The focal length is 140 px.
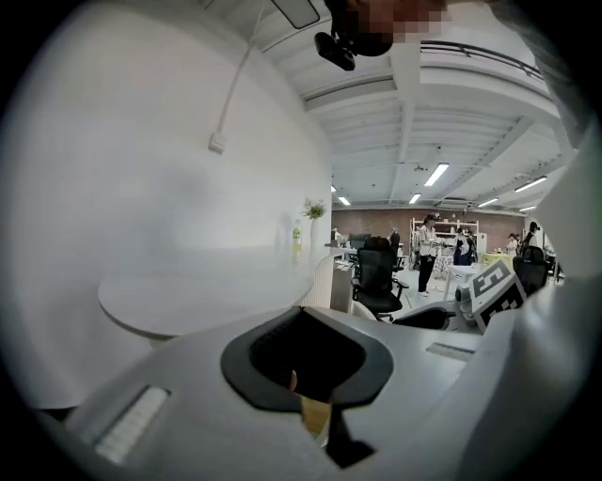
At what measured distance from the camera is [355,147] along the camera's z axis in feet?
7.935

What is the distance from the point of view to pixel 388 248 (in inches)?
68.91

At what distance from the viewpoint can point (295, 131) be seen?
1.273 m

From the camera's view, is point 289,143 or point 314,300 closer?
point 314,300

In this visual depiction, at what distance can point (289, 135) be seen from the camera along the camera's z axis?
1178 millimetres

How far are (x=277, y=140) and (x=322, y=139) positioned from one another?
49.47 inches

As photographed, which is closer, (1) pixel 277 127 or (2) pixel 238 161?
(2) pixel 238 161

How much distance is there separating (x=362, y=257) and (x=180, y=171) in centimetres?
202.7

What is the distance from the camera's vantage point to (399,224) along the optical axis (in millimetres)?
4860

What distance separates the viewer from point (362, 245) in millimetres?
3932

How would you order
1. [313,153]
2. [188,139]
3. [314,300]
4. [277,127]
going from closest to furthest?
[188,139]
[314,300]
[277,127]
[313,153]

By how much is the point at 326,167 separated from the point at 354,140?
0.870 m

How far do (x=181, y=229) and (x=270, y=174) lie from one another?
0.739 meters

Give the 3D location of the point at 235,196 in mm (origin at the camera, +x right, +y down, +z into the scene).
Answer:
(-387, -253, 773)

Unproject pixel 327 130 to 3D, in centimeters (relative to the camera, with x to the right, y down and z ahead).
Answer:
(44.0, -182.4, 199.0)

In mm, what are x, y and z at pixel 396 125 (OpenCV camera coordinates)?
(1493, -1799, 1610)

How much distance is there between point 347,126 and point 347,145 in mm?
522

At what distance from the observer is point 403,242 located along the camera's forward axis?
4.837 metres

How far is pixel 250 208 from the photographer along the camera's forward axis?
88.3 centimetres

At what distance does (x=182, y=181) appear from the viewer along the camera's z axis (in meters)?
0.502

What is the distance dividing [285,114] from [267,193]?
34.70 inches

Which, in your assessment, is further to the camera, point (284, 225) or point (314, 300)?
point (284, 225)

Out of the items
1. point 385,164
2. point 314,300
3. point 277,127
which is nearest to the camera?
point 314,300
